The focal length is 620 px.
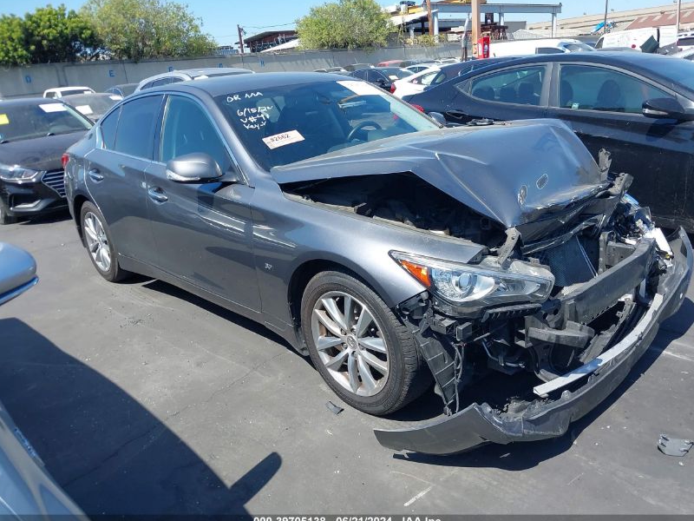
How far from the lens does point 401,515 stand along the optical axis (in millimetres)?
2631

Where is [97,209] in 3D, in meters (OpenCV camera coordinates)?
(-2.11, -0.43, 5.23)

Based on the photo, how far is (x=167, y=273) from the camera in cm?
457

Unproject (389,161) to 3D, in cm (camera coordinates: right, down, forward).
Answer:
(21, -49, 301)

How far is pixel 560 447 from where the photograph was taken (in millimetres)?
2978

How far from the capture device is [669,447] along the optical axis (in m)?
2.90

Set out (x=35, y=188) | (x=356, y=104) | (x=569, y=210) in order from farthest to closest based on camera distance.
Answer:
(x=35, y=188) → (x=356, y=104) → (x=569, y=210)

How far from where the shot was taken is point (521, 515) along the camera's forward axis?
8.41 ft

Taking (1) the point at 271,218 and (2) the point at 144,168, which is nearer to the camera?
(1) the point at 271,218

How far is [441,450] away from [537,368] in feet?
1.85

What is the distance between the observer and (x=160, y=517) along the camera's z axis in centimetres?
277

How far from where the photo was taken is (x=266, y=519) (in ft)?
8.79

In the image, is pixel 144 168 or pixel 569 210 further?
pixel 144 168

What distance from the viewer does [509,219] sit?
2857 millimetres

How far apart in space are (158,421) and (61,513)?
1.88 meters

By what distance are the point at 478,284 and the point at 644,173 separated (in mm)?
3286

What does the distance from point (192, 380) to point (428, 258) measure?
6.30 ft

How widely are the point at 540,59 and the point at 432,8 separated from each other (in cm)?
5015

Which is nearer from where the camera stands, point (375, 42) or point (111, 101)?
point (111, 101)

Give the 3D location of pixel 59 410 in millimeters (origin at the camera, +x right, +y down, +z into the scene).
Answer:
(-1707, 888, 3684)

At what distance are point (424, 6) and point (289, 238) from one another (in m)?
58.5

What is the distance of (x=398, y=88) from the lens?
1468cm

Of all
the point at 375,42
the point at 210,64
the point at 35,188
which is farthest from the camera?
the point at 375,42
